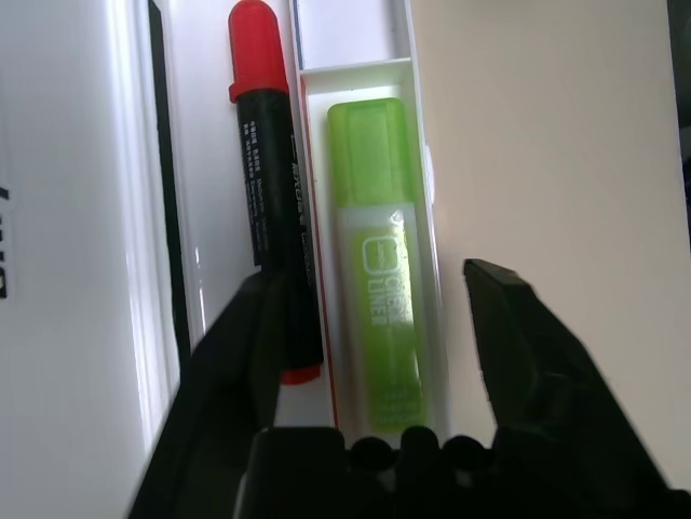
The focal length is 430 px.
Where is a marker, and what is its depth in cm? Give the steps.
Location: (260, 94)
Edge pixels: (247, 195), (300, 187)
Size in pixels = √((300 - 247)² + (195 - 187)²) = 54 px
Real size ≈ 1.7 cm
Distance from the camera = focal length · real size / size in pixels = 430 · 1.7 / 54 = 13.5 cm
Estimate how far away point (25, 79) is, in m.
0.099
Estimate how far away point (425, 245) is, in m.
0.139
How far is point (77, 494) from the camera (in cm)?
10.0
